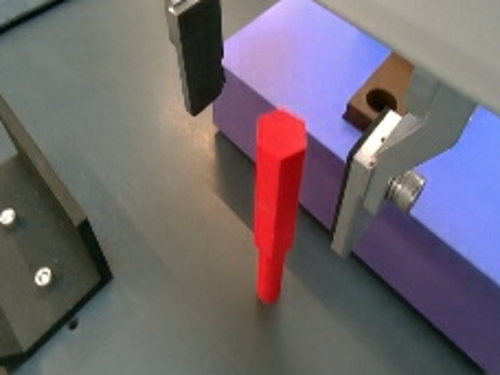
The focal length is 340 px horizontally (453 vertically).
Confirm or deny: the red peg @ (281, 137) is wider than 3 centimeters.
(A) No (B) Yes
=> A
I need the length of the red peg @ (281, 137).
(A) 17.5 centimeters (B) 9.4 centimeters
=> B
